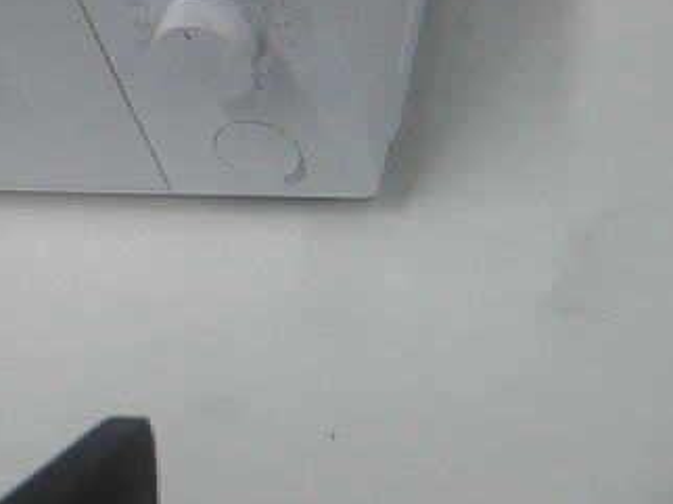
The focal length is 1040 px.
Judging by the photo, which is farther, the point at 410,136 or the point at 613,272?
the point at 410,136

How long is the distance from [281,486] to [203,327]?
81mm

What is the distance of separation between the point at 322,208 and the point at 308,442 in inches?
4.48

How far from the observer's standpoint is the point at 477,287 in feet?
1.39

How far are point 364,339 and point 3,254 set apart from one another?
17.3cm

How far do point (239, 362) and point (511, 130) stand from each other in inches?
6.38

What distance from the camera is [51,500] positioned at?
0.320 ft

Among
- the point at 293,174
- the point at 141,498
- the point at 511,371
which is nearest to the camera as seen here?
the point at 141,498

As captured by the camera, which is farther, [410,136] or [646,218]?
[410,136]

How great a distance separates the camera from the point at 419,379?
0.40 metres

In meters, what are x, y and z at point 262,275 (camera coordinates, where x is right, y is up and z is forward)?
(-0.031, -0.010, 0.447)

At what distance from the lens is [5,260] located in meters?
0.48

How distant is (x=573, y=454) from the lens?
1.213 ft

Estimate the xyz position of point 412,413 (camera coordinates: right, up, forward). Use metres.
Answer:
(0.029, -0.060, 0.393)

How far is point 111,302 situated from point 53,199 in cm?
7.1

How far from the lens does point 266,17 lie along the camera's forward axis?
36.9 centimetres

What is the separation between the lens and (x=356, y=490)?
37.9 cm

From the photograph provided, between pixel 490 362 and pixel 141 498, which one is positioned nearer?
pixel 141 498

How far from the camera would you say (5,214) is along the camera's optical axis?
496 mm

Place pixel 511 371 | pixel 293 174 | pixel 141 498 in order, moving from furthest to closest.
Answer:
pixel 293 174
pixel 511 371
pixel 141 498

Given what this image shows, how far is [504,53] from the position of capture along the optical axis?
503 millimetres

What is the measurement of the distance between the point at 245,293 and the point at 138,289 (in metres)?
0.05

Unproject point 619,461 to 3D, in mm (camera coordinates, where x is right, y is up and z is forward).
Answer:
(100, -74, 365)
